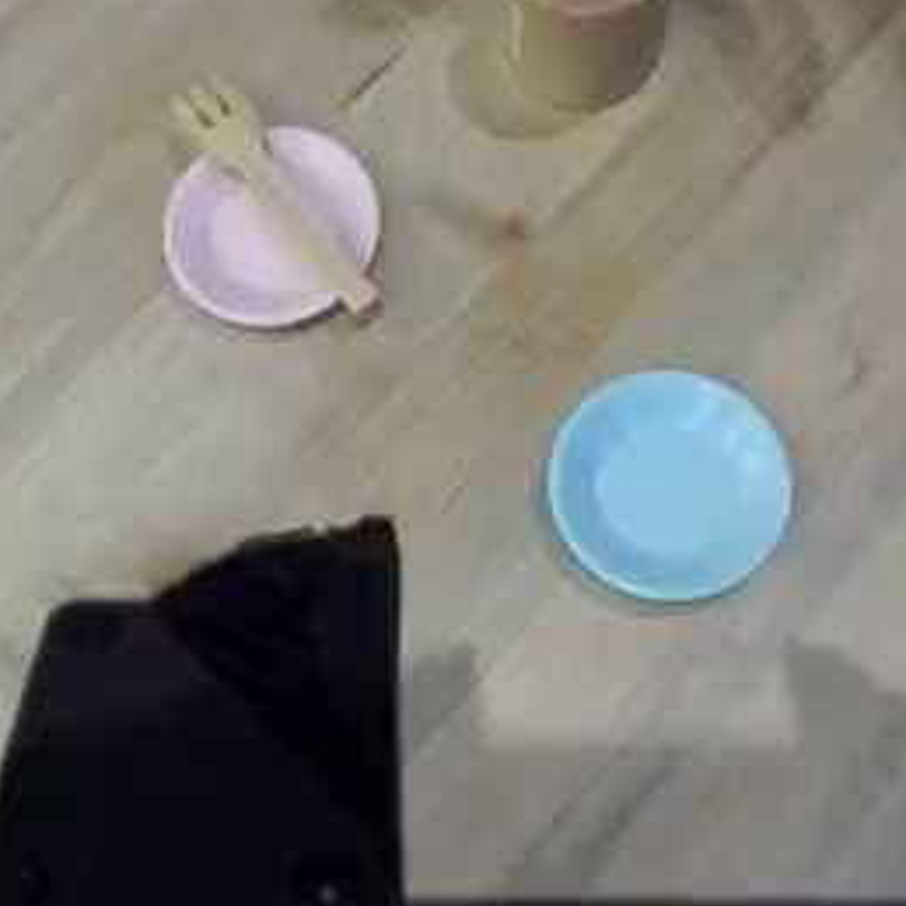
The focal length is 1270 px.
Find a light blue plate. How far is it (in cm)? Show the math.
Position in the image: (673, 473)
Edges: (547, 486), (792, 486)
Size in the image = 792 - 547 = 245 px
Physical size ≈ 8.0 cm
Distance = focal length * physical size / size in the image = 1270 * 8.0 / 245 = 41.5 cm
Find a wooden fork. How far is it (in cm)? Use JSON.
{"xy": [215, 113], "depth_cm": 46.9}
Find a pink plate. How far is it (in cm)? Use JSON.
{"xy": [239, 271], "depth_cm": 46.7}
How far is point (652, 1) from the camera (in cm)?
43.0
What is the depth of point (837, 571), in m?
0.419
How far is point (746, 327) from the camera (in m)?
0.446
